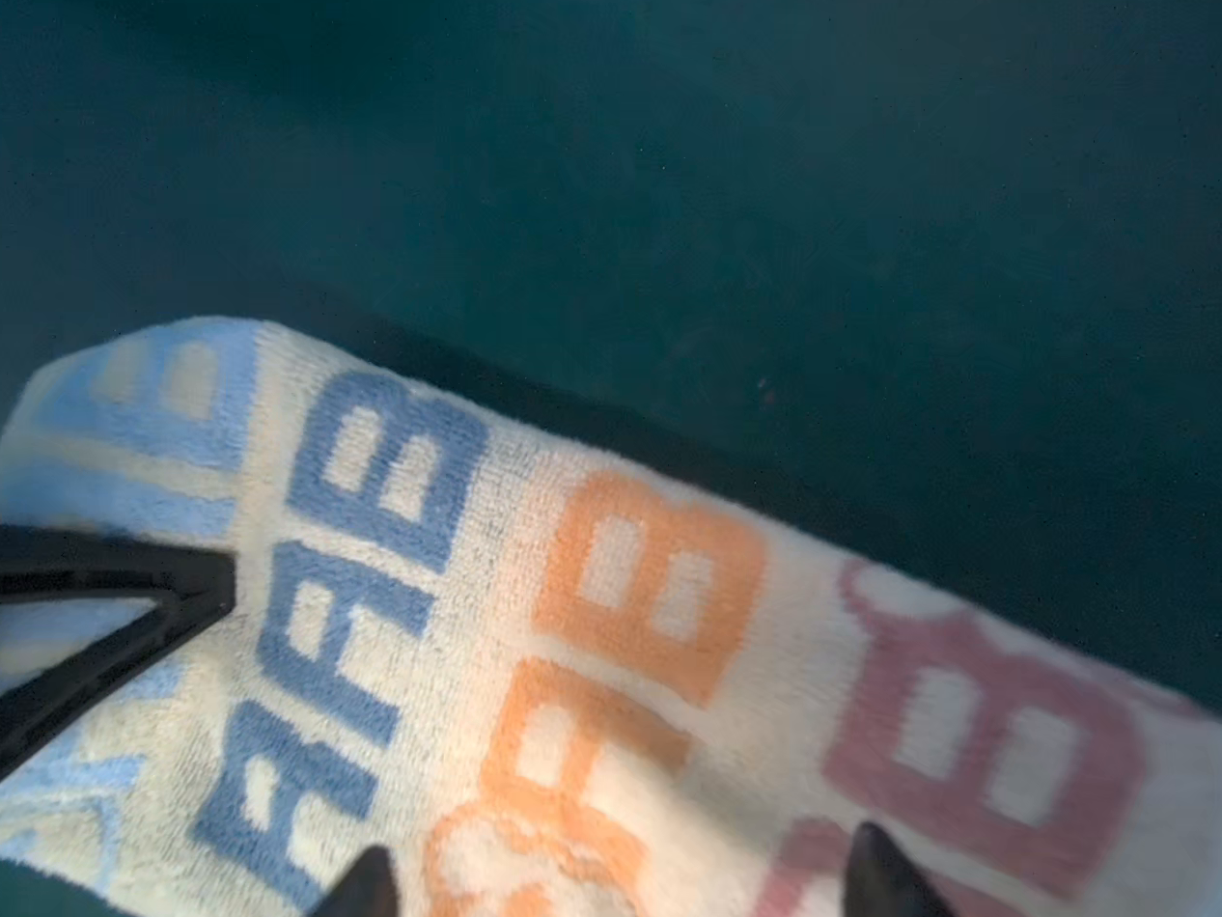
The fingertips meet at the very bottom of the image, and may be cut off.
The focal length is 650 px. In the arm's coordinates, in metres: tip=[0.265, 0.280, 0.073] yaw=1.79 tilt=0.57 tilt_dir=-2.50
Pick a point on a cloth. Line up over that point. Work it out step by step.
Cloth: pixel (541, 674)
Going straight down, the gripper lands at: (624, 798)
Error right in the image ≈ -0.018 m
Error up in the image ≈ 0.021 m
Image right, in the arm's axes = (cos(yaw), sin(yaw)) = (cos(1.79), sin(1.79)) = (-0.217, 0.976)
Image up, in the arm's axes = (-sin(yaw), cos(yaw)) = (-0.976, -0.217)
Move = error right · image right + error up · image up = -0.018 · (-0.217, 0.976) + 0.021 · (-0.976, -0.217) = (-0.017, -0.022) m
Target = tip + move = (0.265, 0.280) + (-0.017, -0.022) = (0.248, 0.258) m
Length of the move = √((-0.017)² + (-0.022)²) = 0.028 m
Already lined up (within 0.02 m)? 0.028 ≥ 0.02, so no
